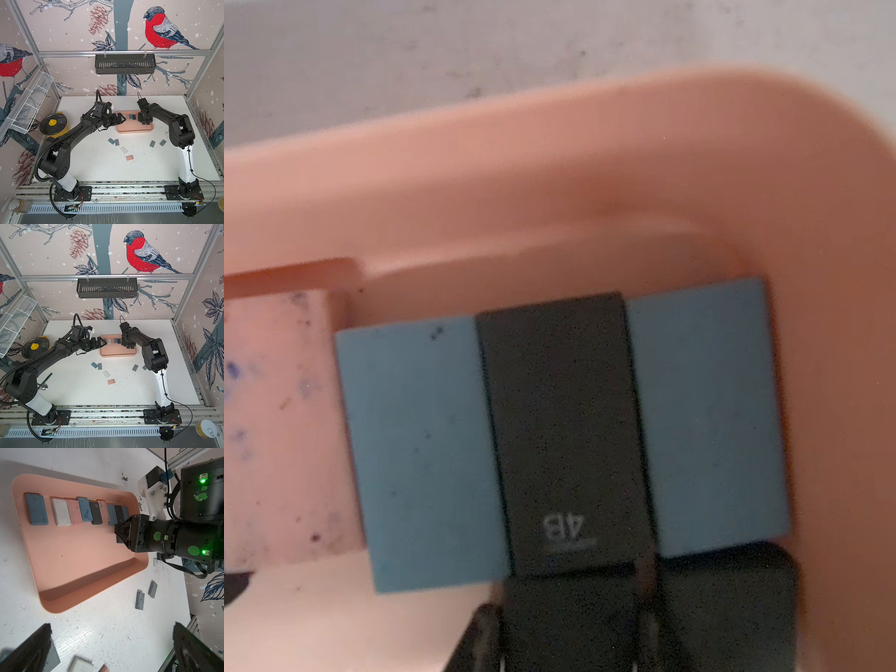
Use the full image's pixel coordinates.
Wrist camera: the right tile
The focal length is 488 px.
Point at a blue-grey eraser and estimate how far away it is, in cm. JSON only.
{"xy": [416, 446], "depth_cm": 8.4}
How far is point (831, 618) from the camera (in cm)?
8.5
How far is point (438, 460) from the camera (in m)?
0.084
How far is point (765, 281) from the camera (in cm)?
8.5
